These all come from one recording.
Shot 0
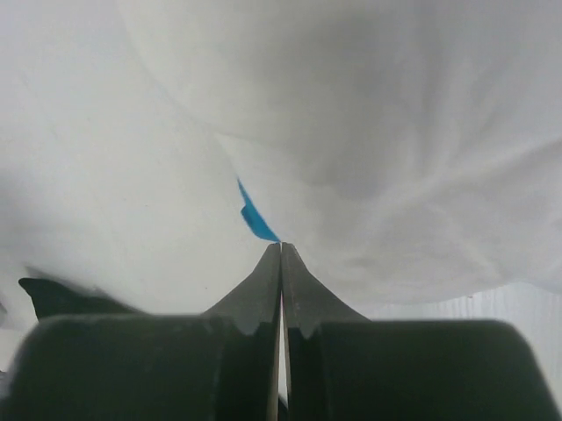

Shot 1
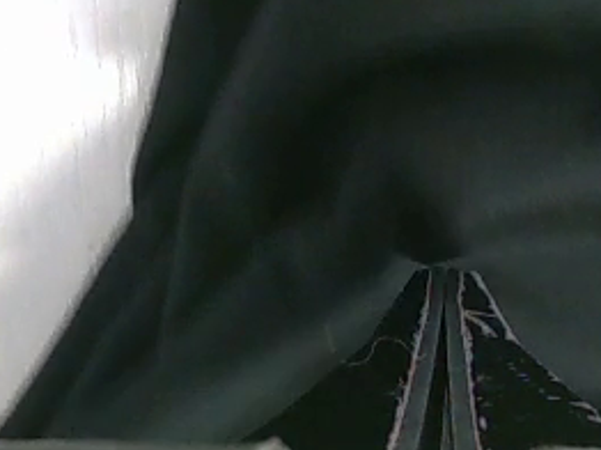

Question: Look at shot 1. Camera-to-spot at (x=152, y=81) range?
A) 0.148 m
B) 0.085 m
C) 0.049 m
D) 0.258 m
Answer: A)

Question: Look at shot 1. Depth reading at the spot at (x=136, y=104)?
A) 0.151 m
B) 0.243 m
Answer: A)

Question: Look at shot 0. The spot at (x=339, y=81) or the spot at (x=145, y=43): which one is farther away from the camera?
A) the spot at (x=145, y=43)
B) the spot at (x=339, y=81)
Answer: A)

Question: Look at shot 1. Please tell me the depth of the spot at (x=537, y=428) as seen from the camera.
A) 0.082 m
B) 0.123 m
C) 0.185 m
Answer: A)

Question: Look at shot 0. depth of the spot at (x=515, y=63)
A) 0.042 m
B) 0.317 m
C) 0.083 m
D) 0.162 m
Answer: D)

